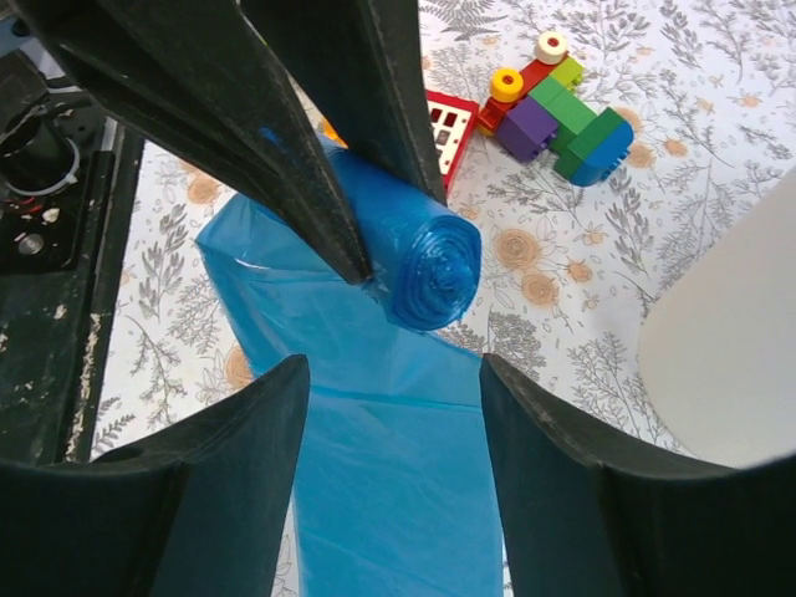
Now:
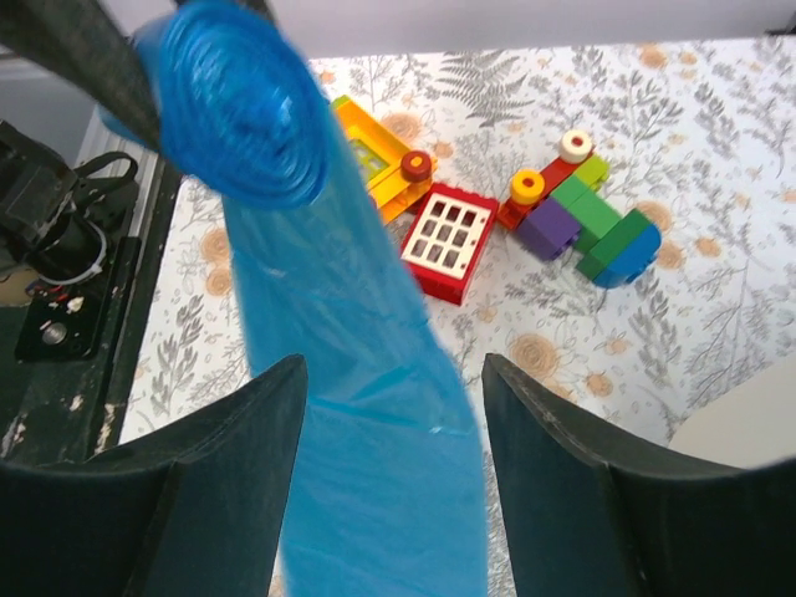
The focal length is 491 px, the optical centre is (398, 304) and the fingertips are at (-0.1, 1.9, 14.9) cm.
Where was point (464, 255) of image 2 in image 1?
[447, 153]
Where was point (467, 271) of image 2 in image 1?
[450, 169]
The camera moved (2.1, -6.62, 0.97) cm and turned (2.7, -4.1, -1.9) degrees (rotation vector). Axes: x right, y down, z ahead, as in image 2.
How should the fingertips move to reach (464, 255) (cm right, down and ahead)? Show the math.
Same point in image 1: (447, 153)
Lens distortion: small
Without the rotation = (447, 153) rotated by (-2.7, 4.1, 1.9) degrees = (487, 179)
Parallax in y = 179 − 255 = -76 px
Pixels from centre = 179 − 304 = -125 px
Depth = (focal length × move down − pixels from centre × move ahead) ÷ parallax = (491 × (-6.62) − (-125) × 0.97) ÷ (-76) = (-3250.42 − (-121.25)) ÷ (-76) = -3129.17 ÷ (-76) = 41.2 cm
Right of the camera = (x − centre x) × depth ÷ focal length = (464 − 398) × 41.2 ÷ 491 = 5.5 cm
Down from the camera = (y − centre y) × depth ÷ focal length = (255 − 304) × 41.2 ÷ 491 = -4.1 cm
Offset = (right, down, depth) − fingertips = (5.5, -4.1, 41.2) − (-0.1, 1.9, 14.9) = (5.6, -6.0, 26.3) cm
Between the fingers? no
